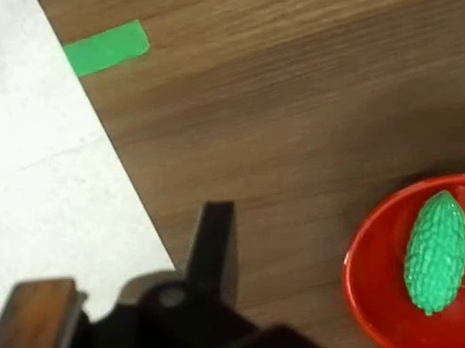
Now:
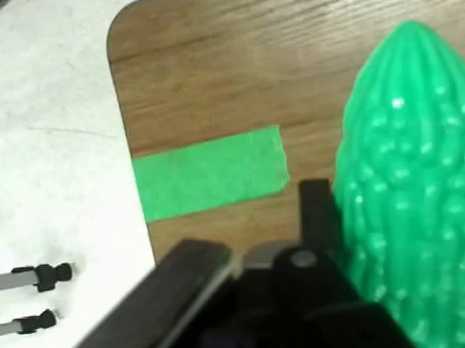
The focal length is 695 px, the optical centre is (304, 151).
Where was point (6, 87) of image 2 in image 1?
out of view
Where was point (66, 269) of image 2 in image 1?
out of view
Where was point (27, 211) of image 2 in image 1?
out of view
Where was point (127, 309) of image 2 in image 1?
on the gripper
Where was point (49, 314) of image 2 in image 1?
out of view
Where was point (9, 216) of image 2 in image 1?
out of view
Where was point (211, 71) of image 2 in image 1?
out of view
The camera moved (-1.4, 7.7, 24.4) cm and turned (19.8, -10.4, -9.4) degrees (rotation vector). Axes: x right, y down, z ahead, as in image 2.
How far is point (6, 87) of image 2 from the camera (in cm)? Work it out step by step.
Match in image 1: out of view, so can't triangulate
Depth ≈ 109.6 cm
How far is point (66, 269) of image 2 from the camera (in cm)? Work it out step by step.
Match in image 1: out of view, so can't triangulate
Depth ≈ 106.1 cm
